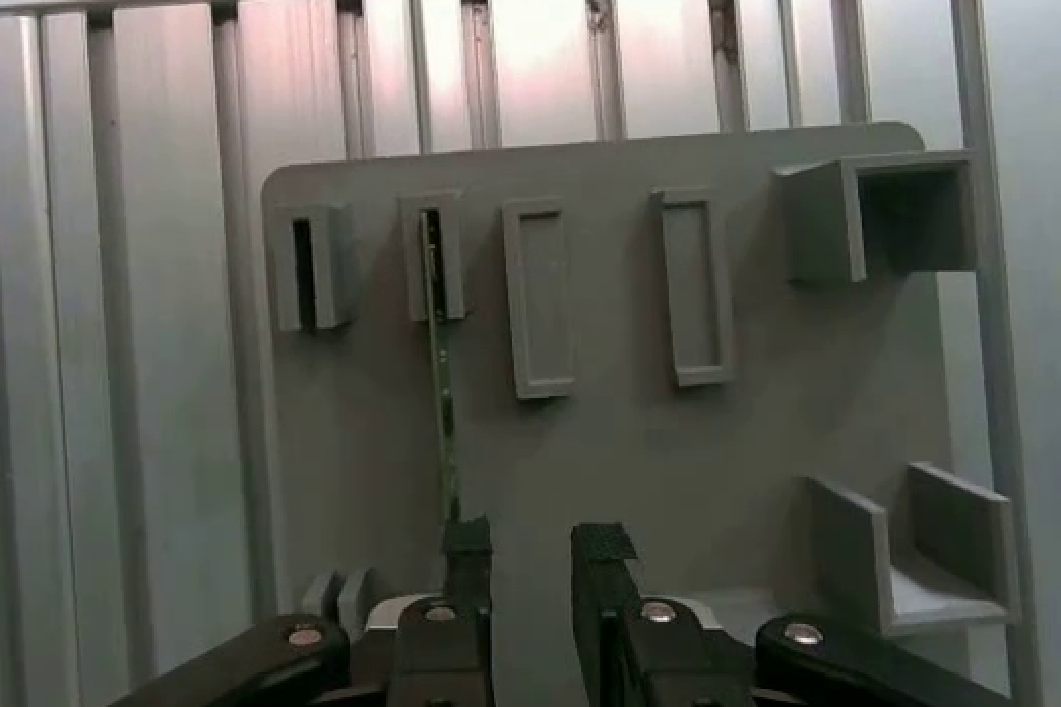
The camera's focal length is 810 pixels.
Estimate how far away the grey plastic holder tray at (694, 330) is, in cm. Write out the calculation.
Physical span ≈ 20.5 cm
Opposite edges: (282, 453), (947, 402)
Span in the image = √((947 - 282)² + (453 - 402)²) = 667 px
Distance from the camera = focal length · physical span / span in the image = 810 · 20.5 / 667 = 24.9 cm
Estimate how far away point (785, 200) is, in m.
0.246
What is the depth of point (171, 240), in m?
0.252
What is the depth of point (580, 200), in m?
0.245
